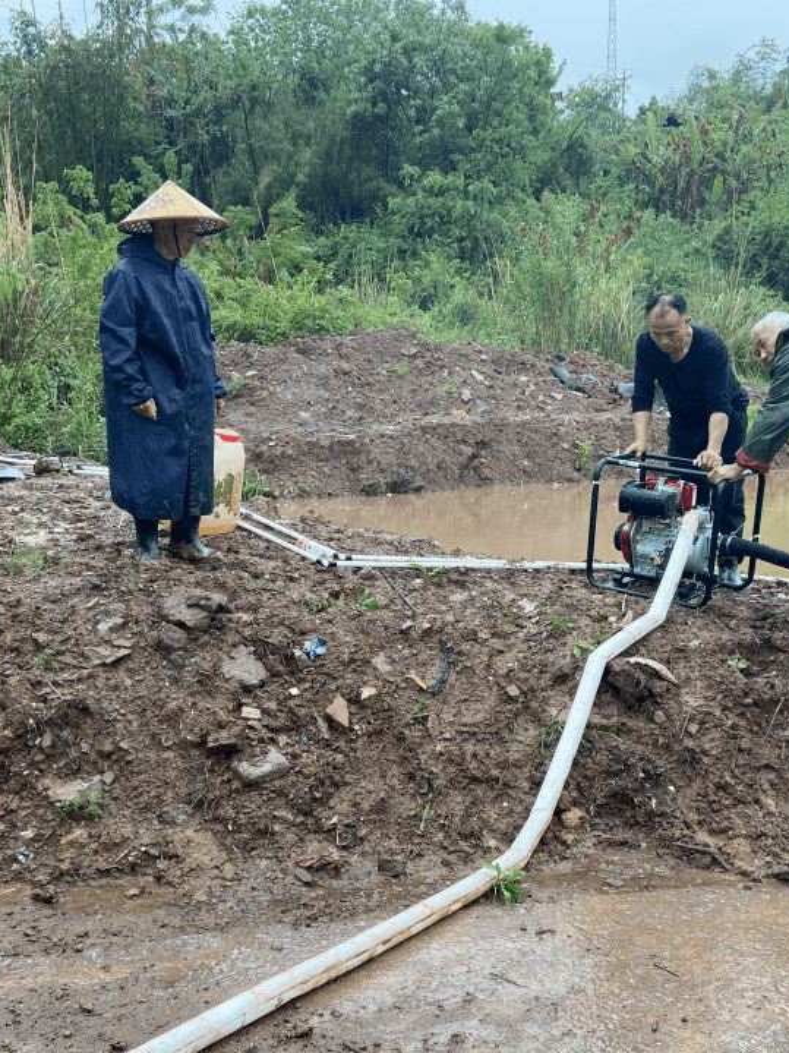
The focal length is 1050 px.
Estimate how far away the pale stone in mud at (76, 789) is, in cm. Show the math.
Opposite edges: (46, 791), (107, 786)
Actual size ≈ 22.1 cm
Apparent size = √((107 - 46)² + (791 - 786)²) = 61 px
Distance from the camera = focal length · actual size / apparent size = 1050 · 22.1 / 61 = 380.4 cm
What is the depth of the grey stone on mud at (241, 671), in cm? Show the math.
Opposite edges: (229, 654), (259, 686)
Actual size ≈ 17.5 cm
Apparent size = √((259 - 229)² + (686 - 654)²) = 44 px
Distance from the camera = focal length · actual size / apparent size = 1050 · 17.5 / 44 = 417.6 cm
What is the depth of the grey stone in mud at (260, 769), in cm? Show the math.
Opposite edges: (234, 775), (286, 759)
Actual size ≈ 20.2 cm
Apparent size = √((286 - 234)² + (775 - 759)²) = 54 px
Distance from the camera = focal length · actual size / apparent size = 1050 · 20.2 / 54 = 392.8 cm
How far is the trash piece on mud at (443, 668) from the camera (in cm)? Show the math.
Opposite edges: (449, 639), (435, 693)
Actual size ≈ 23.8 cm
Apparent size = √((449 - 435)² + (693 - 639)²) = 56 px
Distance from the camera = focal length · actual size / apparent size = 1050 · 23.8 / 56 = 446.2 cm
